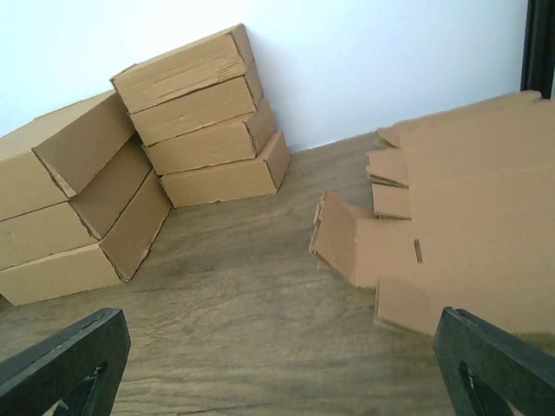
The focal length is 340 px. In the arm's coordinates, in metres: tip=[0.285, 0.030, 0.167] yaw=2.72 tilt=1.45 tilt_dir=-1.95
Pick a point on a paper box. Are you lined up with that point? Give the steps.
Paper box: at (214, 60)
Where the gripper would land if lowered straight down: below the picture
Error right in the picture: about -0.080 m
Error up in the picture: about 0.407 m
Picture right, in the arm's axes = (cos(yaw), sin(yaw)) = (cos(2.72), sin(2.72)) = (-0.912, 0.409)
Picture up, in the arm's axes = (-sin(yaw), cos(yaw)) = (-0.409, -0.912)
Move = error right * picture right + error up * picture up = -0.080 * (-0.912, 0.409) + 0.407 * (-0.409, -0.912) = (-0.094, -0.404) m
New position = tip + move = (0.285, 0.030) + (-0.094, -0.404) = (0.191, -0.374) m
Distance to move = sqrt((-0.094)^2 + (-0.404)^2) = 0.415 m
Lined up (within 0.02 m)? 0.415 >= 0.02, so no
